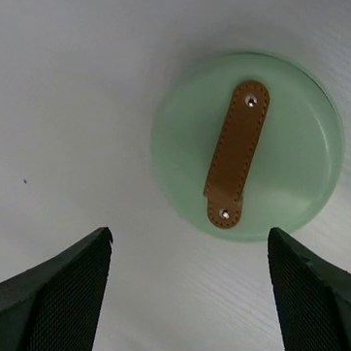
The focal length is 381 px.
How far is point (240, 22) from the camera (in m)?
0.20
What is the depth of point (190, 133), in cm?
21.0
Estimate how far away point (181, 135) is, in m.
0.21
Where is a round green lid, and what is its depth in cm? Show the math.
Position in the image: (247, 142)
Opposite edges: (180, 215), (314, 81)
Size in pixels = sqrt((314 - 180)^2 + (215 - 81)^2) = 190 px
Physical size ≈ 10.5 cm
Depth = focal length * physical size / size in pixels = 381 * 10.5 / 190 = 21.1 cm
